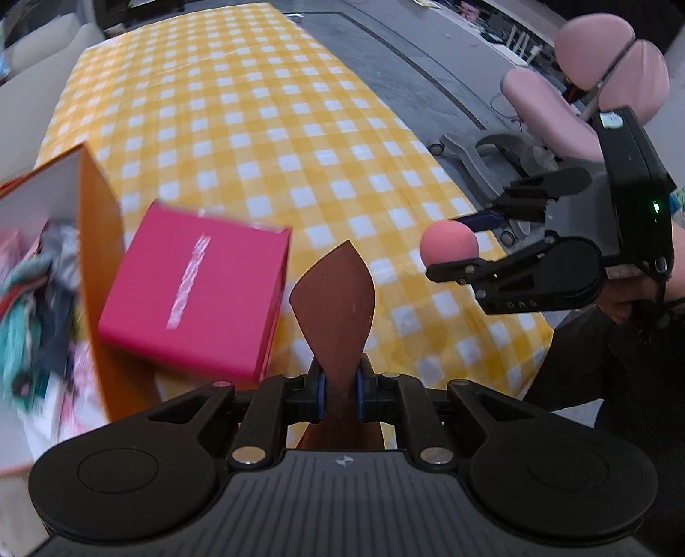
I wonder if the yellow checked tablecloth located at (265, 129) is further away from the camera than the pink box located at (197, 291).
yes
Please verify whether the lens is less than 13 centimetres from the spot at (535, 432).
yes
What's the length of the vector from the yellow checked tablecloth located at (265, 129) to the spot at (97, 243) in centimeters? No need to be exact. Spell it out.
thirty centimetres
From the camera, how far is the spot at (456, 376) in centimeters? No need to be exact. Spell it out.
thirty-three centimetres
